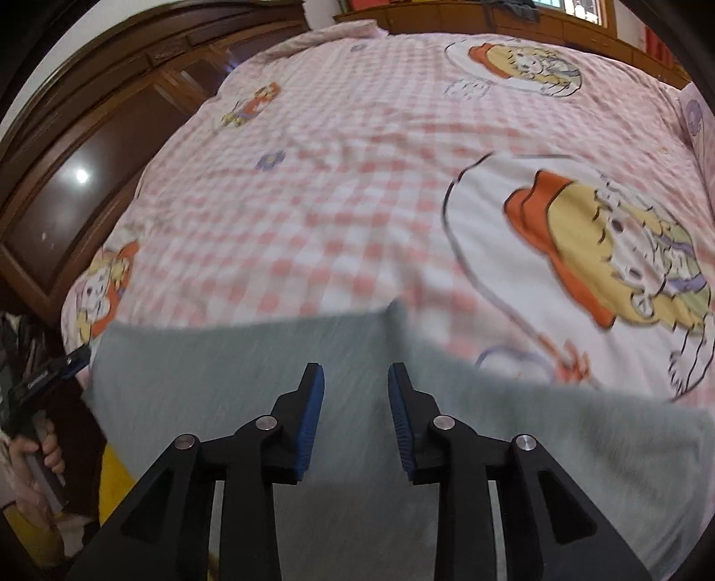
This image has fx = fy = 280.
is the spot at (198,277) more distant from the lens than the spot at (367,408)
Yes.
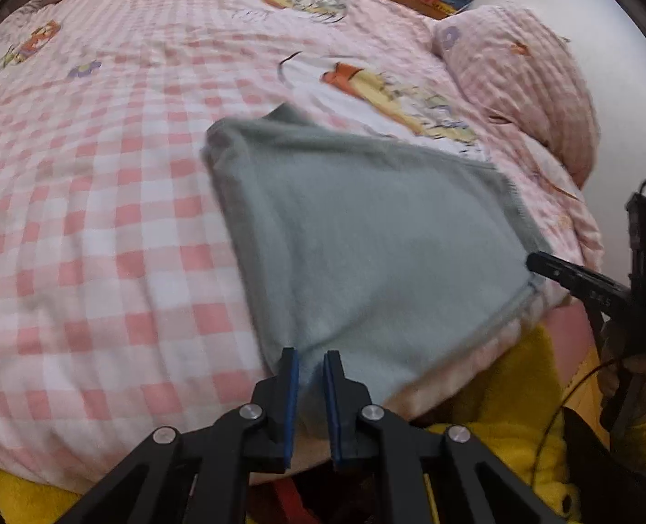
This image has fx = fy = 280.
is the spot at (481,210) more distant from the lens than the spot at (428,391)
Yes.
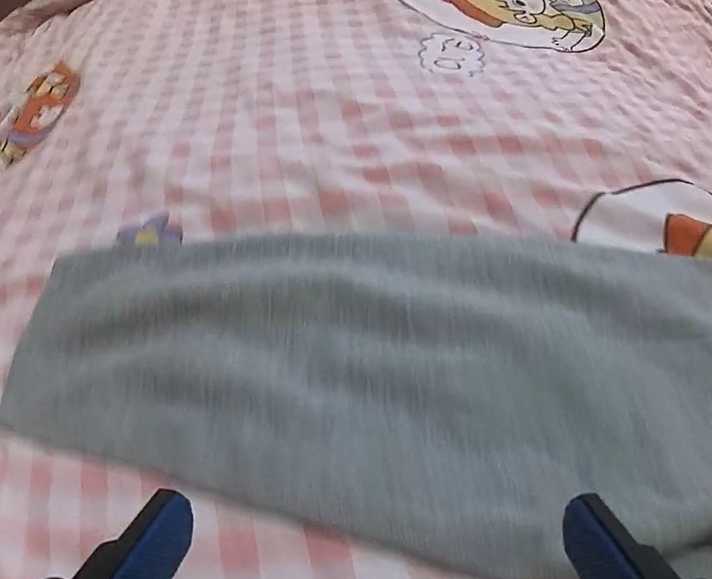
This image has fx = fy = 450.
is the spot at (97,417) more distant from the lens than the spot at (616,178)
No.
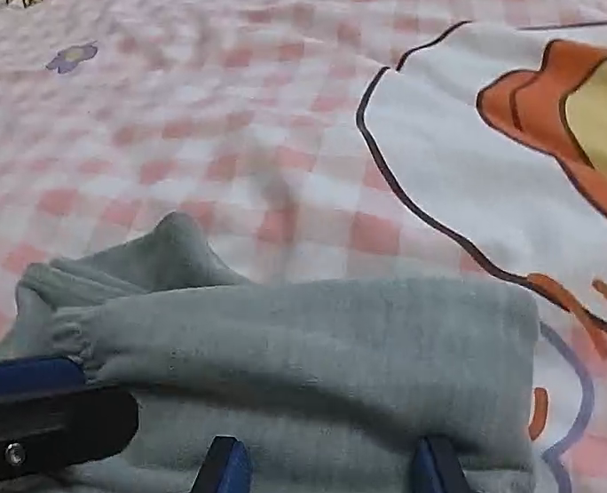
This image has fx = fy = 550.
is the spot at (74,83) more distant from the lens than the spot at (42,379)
Yes.
